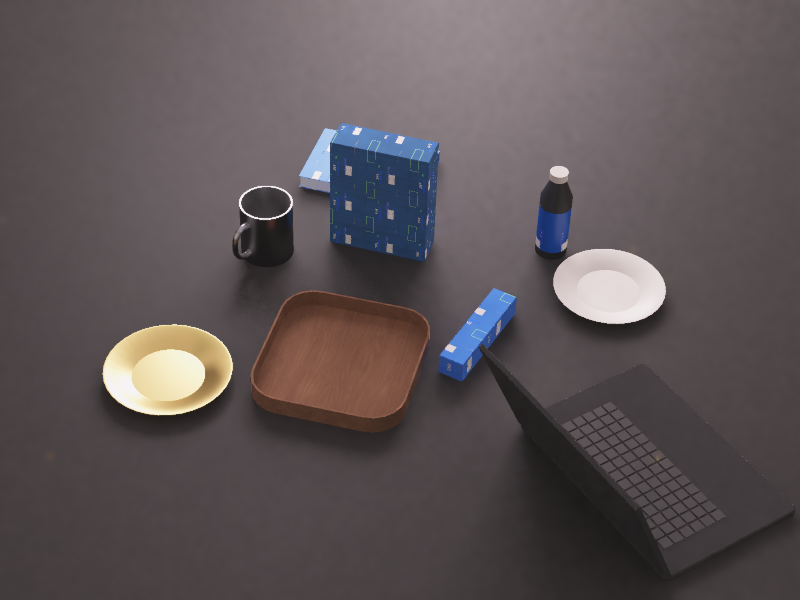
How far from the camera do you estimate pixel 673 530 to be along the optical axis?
237.9 cm

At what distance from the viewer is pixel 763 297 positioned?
276.3cm

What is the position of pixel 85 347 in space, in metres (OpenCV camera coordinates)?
(-0.485, 0.073, 2.637)

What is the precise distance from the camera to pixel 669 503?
2415 millimetres

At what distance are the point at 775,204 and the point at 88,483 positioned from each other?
50.22 inches

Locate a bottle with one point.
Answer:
(554, 215)

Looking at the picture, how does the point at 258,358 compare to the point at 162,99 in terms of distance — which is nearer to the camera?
the point at 258,358

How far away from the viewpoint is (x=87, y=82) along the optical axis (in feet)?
10.35

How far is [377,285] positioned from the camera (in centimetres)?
276.0

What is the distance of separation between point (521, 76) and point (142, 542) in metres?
1.28

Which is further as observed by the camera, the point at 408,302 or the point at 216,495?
the point at 408,302

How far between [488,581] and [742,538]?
1.191 ft

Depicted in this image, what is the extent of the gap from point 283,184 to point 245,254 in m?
0.23

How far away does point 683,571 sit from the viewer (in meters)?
2.33

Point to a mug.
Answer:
(265, 227)

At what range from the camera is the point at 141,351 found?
2.62 meters

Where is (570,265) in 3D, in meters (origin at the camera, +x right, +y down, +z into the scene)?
(0.278, -0.056, 2.788)

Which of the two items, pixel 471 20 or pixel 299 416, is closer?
pixel 299 416

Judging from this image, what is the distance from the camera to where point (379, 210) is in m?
2.76
